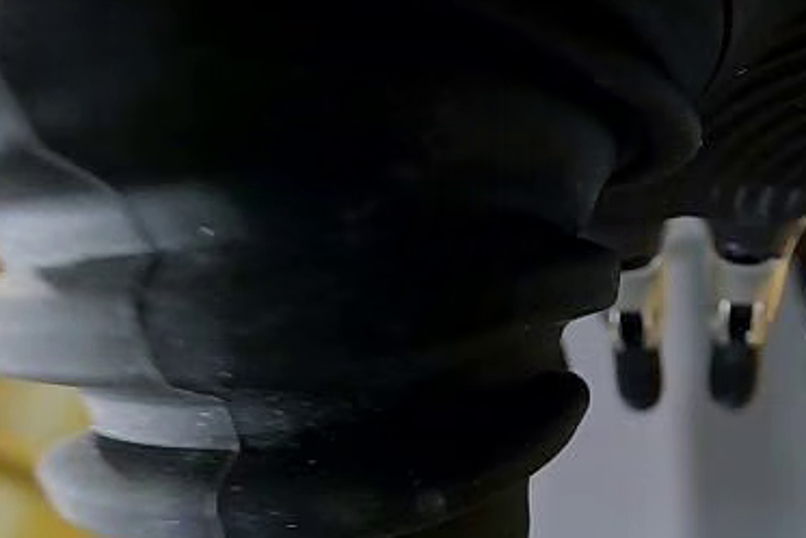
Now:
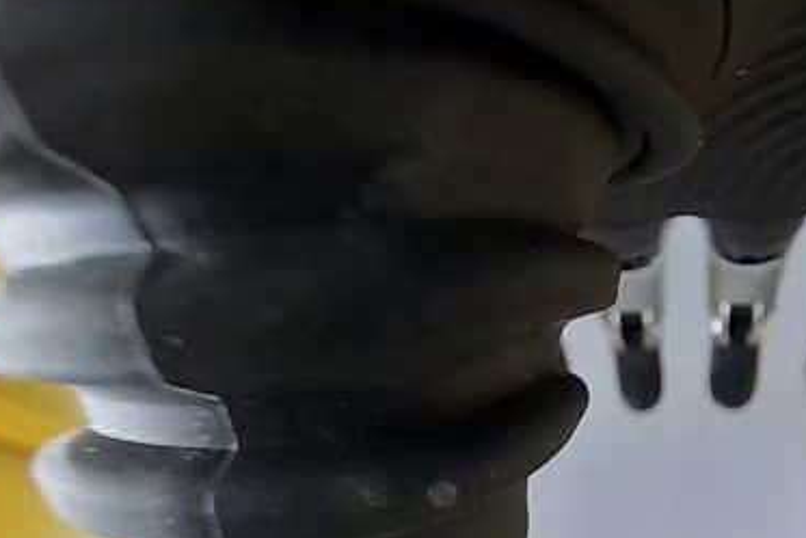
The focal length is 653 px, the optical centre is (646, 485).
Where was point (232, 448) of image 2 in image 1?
on the gripper
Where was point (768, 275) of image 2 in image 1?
on the gripper
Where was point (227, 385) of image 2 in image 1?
on the gripper
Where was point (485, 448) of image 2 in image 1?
on the gripper
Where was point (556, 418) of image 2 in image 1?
on the gripper
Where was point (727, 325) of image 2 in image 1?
on the gripper
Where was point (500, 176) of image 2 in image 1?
on the gripper
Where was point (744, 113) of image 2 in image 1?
on the gripper
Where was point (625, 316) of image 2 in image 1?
on the gripper
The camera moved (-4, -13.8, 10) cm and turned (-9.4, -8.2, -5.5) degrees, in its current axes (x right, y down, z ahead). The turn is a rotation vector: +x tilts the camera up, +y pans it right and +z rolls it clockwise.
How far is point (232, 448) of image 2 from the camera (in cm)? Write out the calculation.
In image 1: it moves with the camera, so can't triangulate
Estimated depth ≈ 5.5 cm
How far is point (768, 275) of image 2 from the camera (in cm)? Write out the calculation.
In image 1: it moves with the camera, so can't triangulate
Estimated depth ≈ 15.1 cm
